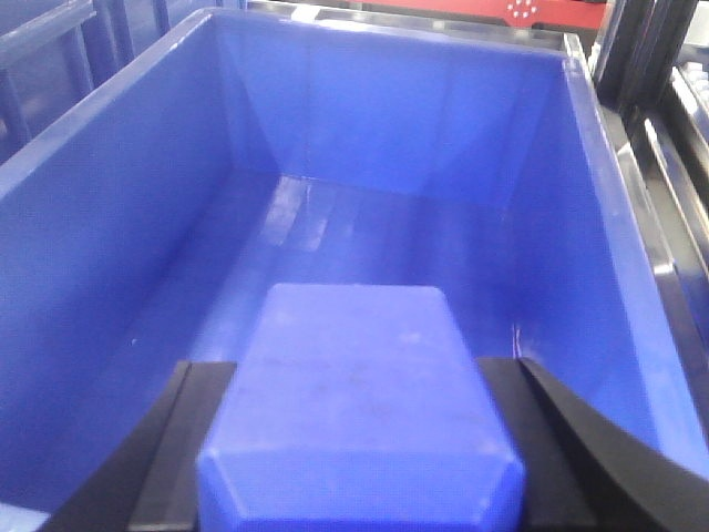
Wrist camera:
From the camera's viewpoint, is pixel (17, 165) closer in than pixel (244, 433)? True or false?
false

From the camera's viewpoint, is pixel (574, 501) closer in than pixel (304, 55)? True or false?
true

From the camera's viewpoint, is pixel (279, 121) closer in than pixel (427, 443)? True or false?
false

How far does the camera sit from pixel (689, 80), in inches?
34.8

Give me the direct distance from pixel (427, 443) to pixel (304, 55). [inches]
20.2

